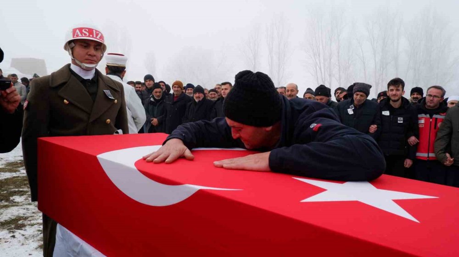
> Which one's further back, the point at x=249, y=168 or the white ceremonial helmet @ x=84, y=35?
The white ceremonial helmet @ x=84, y=35
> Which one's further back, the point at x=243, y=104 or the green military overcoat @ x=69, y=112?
The green military overcoat @ x=69, y=112
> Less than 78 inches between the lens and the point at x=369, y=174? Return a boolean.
True
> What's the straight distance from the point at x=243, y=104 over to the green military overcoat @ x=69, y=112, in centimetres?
122.7 centimetres
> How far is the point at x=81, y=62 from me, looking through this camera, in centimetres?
220.9 centimetres
